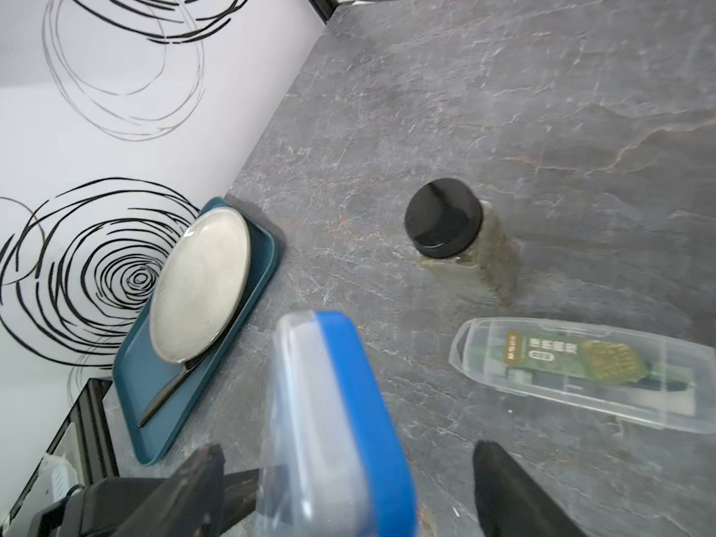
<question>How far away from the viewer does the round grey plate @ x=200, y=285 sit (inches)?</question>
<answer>18.8in.</answer>
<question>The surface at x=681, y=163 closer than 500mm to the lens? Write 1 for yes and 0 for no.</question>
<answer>1</answer>
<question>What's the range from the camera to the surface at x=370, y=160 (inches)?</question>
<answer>15.5in.</answer>
